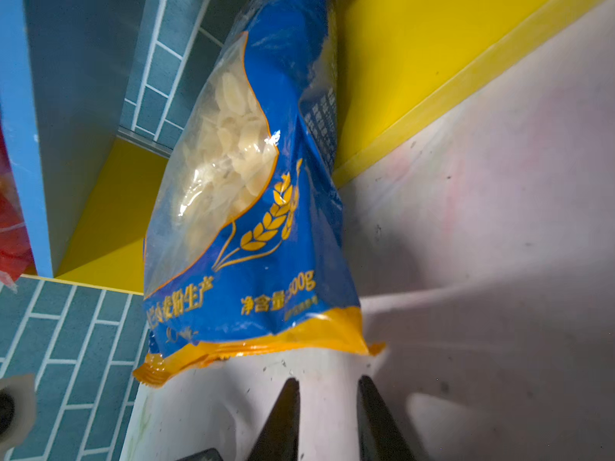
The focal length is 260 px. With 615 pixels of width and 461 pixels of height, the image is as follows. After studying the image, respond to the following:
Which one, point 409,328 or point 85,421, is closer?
point 409,328

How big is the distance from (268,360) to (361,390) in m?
0.098

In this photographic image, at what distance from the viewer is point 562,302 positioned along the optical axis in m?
0.063

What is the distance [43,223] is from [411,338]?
0.837ft

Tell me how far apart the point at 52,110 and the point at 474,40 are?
0.191m

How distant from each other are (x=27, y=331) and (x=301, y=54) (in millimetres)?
585

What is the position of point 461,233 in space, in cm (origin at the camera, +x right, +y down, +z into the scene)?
(5.5, 0.1, 9.0)

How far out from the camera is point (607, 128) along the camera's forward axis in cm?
6.7

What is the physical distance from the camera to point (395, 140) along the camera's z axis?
125 millimetres

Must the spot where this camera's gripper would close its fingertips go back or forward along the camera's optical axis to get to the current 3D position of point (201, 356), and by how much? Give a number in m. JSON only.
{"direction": "forward", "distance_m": 0.021}

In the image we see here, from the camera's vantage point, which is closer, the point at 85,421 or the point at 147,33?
the point at 147,33

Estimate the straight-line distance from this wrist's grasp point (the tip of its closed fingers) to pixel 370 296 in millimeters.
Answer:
42

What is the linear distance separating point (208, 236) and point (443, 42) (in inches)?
5.09

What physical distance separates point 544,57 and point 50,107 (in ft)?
0.685

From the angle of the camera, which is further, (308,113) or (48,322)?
(48,322)

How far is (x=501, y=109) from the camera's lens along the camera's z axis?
0.092 meters

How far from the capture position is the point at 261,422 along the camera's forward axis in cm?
7.8

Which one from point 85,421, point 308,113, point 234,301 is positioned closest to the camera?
point 234,301

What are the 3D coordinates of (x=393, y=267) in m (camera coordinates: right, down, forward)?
(0.037, 0.015, 0.109)

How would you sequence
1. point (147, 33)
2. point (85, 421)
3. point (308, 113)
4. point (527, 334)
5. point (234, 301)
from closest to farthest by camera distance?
point (527, 334) < point (234, 301) < point (308, 113) < point (147, 33) < point (85, 421)

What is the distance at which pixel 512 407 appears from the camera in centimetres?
6.5

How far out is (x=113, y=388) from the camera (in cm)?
47.9

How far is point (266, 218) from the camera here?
0.334 feet

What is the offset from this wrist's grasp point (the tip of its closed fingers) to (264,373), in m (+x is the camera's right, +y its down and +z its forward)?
(-0.032, 0.031, 0.072)

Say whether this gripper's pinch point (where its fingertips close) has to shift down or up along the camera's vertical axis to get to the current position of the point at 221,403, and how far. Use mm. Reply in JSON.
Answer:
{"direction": "down", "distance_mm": 69}

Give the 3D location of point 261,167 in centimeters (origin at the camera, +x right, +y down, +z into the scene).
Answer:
(-1.9, -2.5, 11.6)

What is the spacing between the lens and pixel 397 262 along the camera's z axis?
0.355 ft
